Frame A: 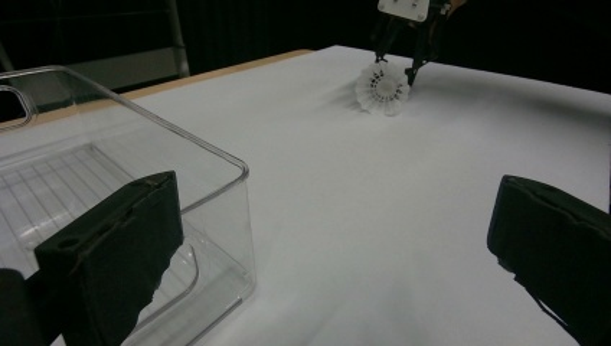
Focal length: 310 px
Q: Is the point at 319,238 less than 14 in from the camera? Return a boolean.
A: true
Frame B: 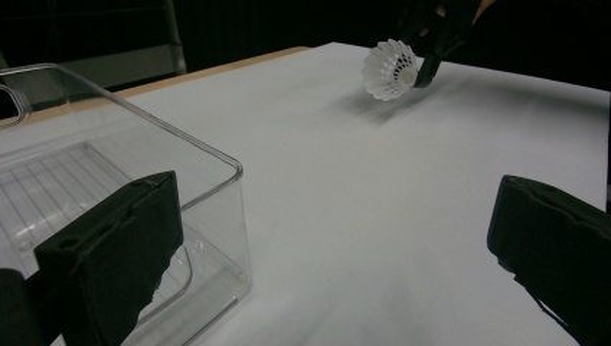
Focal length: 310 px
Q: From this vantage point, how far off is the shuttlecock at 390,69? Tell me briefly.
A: 14.6 in or so.
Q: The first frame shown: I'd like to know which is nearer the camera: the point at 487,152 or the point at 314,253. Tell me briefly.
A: the point at 314,253
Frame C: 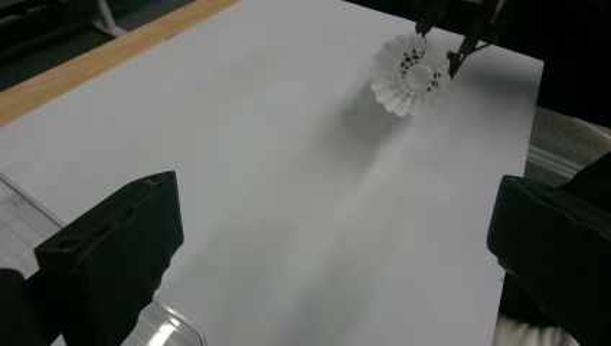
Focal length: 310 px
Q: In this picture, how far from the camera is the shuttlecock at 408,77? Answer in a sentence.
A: It's about 11.9 in away.
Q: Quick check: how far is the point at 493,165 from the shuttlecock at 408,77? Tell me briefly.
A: About 5.5 in, straight-line.
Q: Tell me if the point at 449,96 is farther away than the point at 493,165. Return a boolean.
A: true
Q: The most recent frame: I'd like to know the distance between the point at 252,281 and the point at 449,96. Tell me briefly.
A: 13.4 in or so.
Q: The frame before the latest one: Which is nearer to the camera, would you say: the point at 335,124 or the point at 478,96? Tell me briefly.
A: Should be the point at 335,124.
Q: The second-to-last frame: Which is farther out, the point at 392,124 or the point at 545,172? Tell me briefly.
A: The point at 392,124, by depth.
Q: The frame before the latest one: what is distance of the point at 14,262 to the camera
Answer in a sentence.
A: It's 7.3 in away.
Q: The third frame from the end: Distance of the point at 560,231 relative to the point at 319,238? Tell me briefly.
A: Estimated: 6.1 in.
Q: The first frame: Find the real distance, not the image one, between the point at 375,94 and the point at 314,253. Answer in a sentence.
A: The distance is about 10.2 in.
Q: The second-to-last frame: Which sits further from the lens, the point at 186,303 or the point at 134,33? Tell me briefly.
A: The point at 134,33, by depth.
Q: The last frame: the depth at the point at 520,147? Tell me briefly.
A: 14.2 in, roughly.
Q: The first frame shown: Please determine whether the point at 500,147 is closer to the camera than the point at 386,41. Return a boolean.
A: true
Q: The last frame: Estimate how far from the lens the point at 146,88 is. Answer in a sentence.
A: The depth is 15.0 in.
